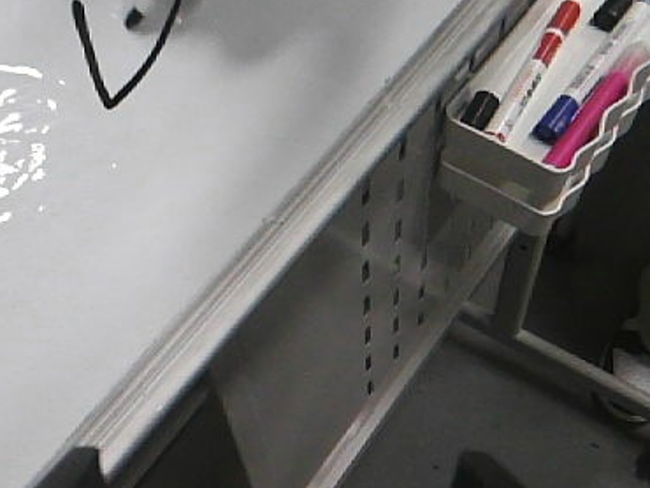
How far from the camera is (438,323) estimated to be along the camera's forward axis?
792 millimetres

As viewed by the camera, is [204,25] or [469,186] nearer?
[204,25]

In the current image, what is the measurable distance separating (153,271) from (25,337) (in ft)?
0.145

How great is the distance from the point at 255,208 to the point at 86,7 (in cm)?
8.4

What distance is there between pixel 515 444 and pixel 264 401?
777mm

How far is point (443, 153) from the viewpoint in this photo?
0.567m

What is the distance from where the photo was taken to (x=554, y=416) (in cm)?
121.2

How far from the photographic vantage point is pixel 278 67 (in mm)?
301

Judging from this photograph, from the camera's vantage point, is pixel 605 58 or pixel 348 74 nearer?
pixel 348 74

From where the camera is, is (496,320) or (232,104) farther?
(496,320)

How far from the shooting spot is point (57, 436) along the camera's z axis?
0.264 meters

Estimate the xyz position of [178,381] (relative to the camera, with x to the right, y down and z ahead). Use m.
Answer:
(-0.047, 0.044, 0.273)

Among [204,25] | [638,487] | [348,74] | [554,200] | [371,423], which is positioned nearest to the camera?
[204,25]

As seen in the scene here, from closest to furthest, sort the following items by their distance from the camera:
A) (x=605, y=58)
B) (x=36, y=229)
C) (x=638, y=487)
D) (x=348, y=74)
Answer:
1. (x=36, y=229)
2. (x=348, y=74)
3. (x=605, y=58)
4. (x=638, y=487)

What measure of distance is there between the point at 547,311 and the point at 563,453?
0.219 meters

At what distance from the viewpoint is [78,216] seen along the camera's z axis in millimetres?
265

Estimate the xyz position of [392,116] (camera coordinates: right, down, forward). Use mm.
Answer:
(26, -49, 338)

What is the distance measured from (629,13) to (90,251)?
479 millimetres

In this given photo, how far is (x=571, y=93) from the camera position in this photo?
57.1 centimetres

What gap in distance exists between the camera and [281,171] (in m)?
0.302

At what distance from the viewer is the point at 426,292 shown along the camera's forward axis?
713 mm

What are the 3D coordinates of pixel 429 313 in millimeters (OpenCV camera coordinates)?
(91, 60, 758)

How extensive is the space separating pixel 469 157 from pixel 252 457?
231 mm
